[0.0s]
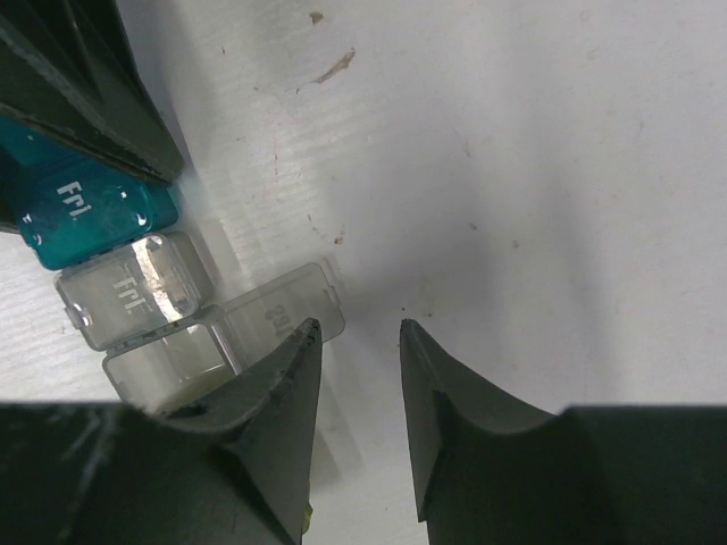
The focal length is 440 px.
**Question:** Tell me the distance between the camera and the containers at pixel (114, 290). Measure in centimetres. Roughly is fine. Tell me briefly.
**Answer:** Somewhere near 14cm.

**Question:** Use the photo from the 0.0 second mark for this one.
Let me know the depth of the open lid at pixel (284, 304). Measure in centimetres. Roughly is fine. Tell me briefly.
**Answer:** It's 16cm away.

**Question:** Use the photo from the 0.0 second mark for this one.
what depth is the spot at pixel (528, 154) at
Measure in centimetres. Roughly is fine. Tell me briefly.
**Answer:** About 15cm.

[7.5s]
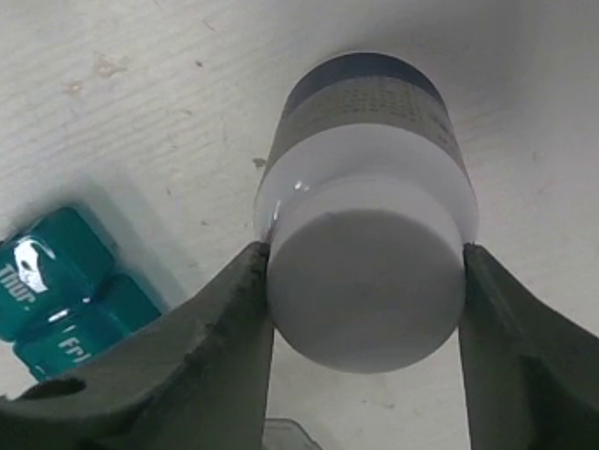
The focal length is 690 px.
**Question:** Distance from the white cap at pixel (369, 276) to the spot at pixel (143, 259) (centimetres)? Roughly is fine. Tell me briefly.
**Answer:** About 13cm.

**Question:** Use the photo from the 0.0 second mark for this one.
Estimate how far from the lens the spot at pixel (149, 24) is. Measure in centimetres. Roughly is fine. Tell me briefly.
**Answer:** 14cm or so.

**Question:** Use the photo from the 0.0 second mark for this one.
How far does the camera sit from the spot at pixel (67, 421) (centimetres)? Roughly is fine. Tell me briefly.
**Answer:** The camera is 3cm from the spot at pixel (67, 421).

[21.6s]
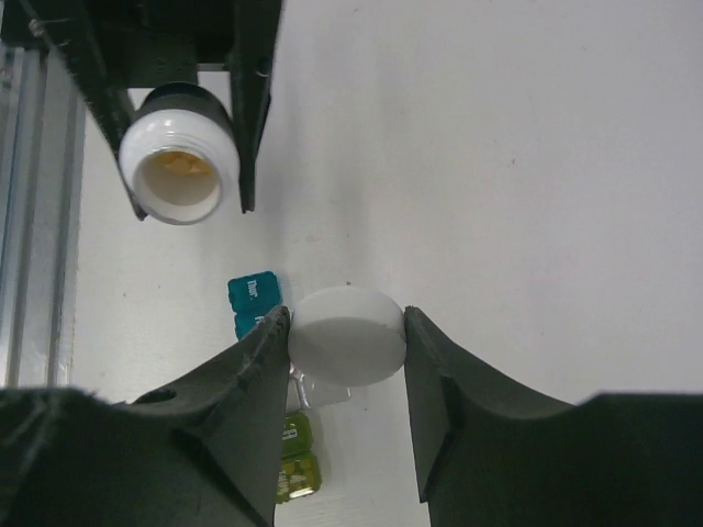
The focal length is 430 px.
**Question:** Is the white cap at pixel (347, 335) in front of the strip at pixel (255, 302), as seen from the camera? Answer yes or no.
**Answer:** yes

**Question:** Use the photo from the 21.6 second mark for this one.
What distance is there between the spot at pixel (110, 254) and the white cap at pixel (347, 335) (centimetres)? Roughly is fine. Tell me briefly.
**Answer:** Roughly 32cm.

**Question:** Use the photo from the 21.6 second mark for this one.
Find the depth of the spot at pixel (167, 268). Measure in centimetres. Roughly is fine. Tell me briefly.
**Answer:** Roughly 37cm.

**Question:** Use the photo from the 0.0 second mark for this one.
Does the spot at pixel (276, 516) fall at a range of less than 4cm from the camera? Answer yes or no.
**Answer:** no

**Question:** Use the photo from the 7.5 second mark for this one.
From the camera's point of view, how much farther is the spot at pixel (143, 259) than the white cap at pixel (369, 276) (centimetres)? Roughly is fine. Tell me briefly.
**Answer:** The spot at pixel (143, 259) is 11cm farther back.

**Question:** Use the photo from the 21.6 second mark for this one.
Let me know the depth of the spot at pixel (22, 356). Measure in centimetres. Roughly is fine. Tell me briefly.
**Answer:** Its depth is about 34cm.

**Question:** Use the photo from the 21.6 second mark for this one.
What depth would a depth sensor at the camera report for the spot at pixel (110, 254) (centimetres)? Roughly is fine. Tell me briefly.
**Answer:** About 37cm.

